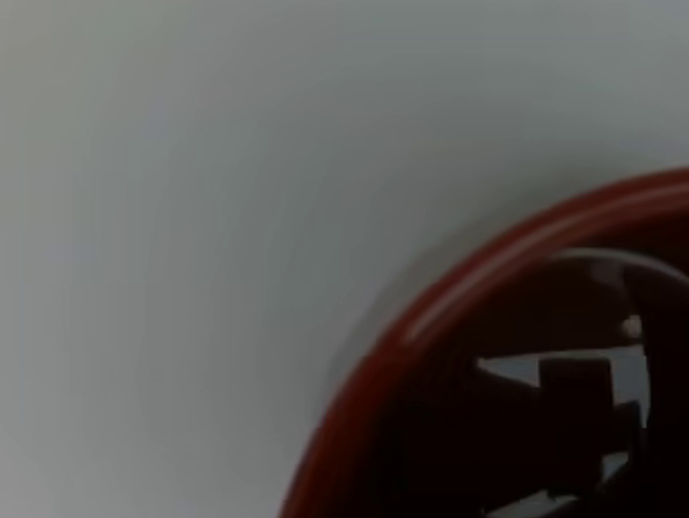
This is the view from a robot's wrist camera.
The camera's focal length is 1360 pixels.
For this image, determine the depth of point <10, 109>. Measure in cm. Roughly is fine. Around 20 cm
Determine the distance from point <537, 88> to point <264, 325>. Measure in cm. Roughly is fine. Around 5 cm
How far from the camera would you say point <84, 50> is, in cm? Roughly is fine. Around 20 cm
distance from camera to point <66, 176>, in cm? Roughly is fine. Around 20 cm
